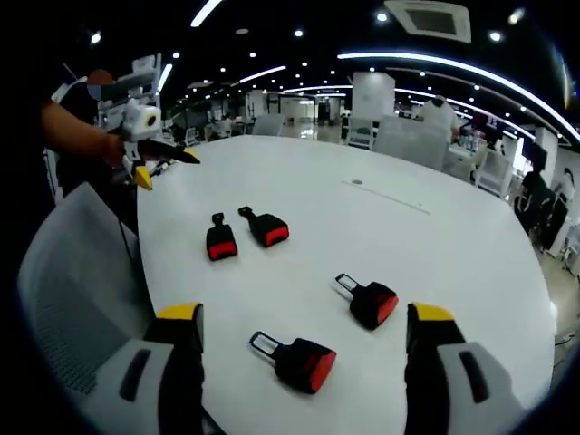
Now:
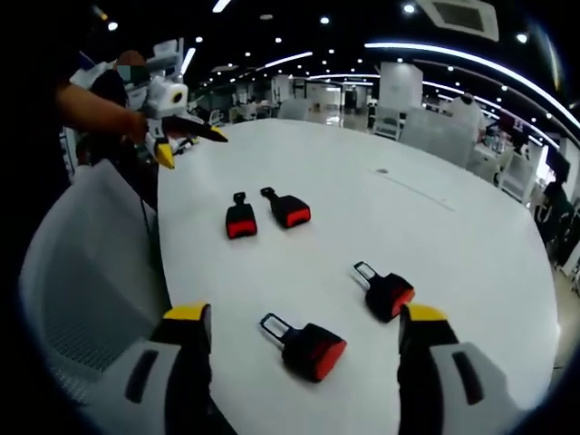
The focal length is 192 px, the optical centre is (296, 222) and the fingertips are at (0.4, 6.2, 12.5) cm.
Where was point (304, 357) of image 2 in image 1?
[297, 371]
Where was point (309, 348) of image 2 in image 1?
[301, 361]
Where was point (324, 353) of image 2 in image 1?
[316, 365]
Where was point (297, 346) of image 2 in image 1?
[289, 361]
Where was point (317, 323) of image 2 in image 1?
[305, 338]
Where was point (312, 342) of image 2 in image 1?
[303, 355]
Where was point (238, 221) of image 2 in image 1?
[219, 242]
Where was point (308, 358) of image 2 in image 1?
[301, 371]
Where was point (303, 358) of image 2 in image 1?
[296, 372]
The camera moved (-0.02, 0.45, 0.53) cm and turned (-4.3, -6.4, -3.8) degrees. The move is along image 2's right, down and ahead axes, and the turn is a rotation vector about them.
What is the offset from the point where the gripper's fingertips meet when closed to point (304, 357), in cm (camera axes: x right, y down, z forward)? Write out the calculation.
Match in image 1: (297, 371)
Lens distortion: too large to triangulate
Estimated depth ≈ 13.9 cm
Right of the camera ≈ 0.8 cm
Down from the camera ≈ 11.9 cm
Offset = (right, down, depth) - fingertips = (0.8, 11.9, 13.9) - (0.4, 6.2, 12.5) = (0.4, 5.7, 1.4) cm
Is that point where the fingertips would close? no
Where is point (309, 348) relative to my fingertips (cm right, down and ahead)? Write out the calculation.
Match in image 1: (301, 361)
Lens distortion: too large to triangulate
Estimated depth ≈ 14.4 cm
Right of the camera ≈ 1.2 cm
Down from the camera ≈ 11.2 cm
Offset = (right, down, depth) - fingertips = (1.2, 11.2, 14.4) - (0.4, 6.2, 12.5) = (0.8, 5.0, 1.9) cm
Is that point where the fingertips would close? no
